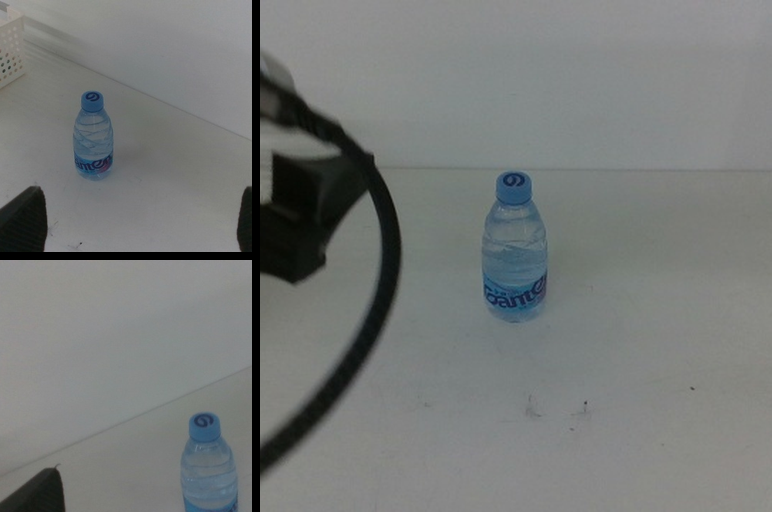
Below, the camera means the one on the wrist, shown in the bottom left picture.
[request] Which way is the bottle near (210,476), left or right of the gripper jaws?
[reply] Right
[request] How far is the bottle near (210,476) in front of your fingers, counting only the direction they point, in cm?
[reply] Roughly 20.6 cm
